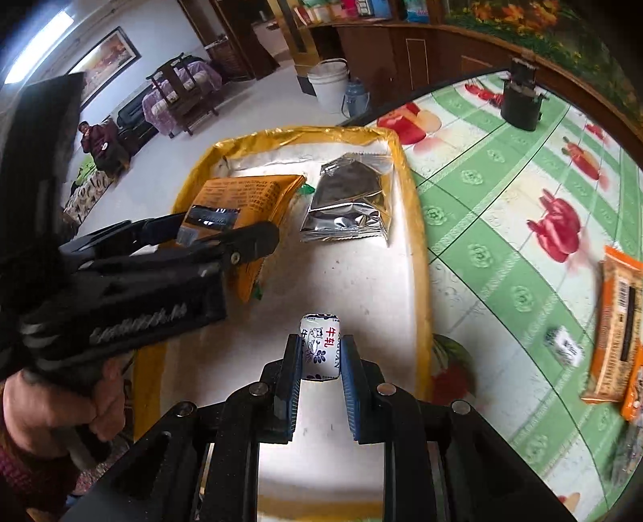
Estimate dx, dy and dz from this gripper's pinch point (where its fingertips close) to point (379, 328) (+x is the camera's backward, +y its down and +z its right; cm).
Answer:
(-3.1, -0.2, 4.0)

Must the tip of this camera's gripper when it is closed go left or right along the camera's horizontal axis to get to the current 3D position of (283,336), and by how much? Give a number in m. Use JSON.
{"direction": "left", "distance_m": 0.025}

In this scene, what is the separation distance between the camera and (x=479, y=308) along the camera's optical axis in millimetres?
147

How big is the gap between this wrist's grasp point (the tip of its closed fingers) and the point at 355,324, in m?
0.043

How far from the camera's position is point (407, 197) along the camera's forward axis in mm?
164

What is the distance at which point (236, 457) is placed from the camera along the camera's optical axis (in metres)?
0.048

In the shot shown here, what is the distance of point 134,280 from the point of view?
0.062 m

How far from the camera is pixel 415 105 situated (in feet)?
0.783

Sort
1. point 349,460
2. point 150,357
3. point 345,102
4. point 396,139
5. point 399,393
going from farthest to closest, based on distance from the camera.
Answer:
point 345,102, point 396,139, point 150,357, point 349,460, point 399,393

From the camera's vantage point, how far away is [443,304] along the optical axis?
15.6 cm

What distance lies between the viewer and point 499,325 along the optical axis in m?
0.137

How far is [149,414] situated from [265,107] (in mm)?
2631

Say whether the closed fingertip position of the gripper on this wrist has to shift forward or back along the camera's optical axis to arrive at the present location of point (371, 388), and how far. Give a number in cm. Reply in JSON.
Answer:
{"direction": "back", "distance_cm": 4.9}

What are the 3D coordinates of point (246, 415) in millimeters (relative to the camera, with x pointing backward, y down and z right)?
(-65, 42, -22)

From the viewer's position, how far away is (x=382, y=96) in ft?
3.985

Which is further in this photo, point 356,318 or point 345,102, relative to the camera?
point 345,102

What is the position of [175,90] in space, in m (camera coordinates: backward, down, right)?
(-1.788, -2.047, -1.563)

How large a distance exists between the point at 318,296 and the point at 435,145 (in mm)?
207

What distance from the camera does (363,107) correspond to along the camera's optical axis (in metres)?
1.228

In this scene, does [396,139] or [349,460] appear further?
[396,139]

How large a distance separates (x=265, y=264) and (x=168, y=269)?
0.426 feet

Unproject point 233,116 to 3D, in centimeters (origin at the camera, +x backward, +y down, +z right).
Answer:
(-214.3, -173.6, -90.5)

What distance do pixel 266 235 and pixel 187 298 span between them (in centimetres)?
6.6

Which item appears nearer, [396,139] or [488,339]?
[488,339]

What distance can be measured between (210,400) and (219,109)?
3366mm

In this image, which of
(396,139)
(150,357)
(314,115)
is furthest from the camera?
(314,115)

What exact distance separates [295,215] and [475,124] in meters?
0.260
